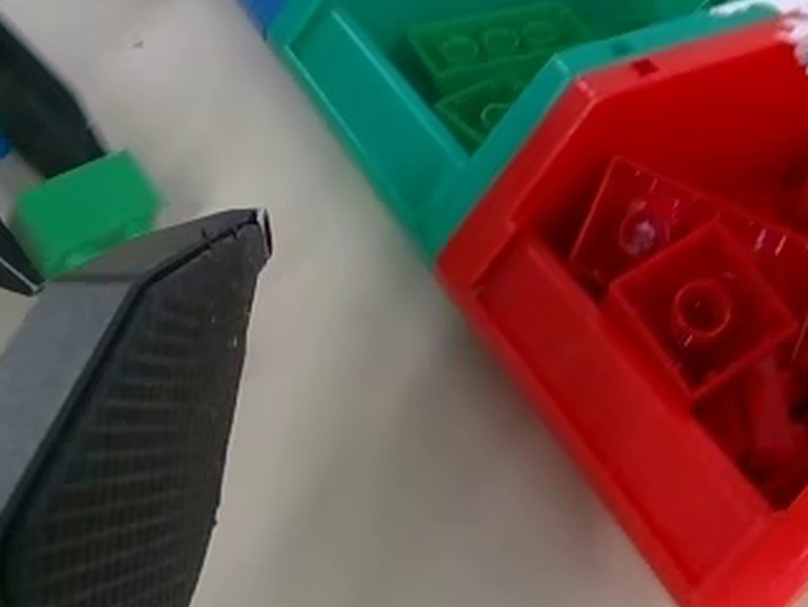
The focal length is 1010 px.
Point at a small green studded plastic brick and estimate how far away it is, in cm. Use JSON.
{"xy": [101, 205], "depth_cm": 26.6}
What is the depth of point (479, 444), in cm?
25.0
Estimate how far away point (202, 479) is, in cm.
8.4
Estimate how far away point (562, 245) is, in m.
0.259
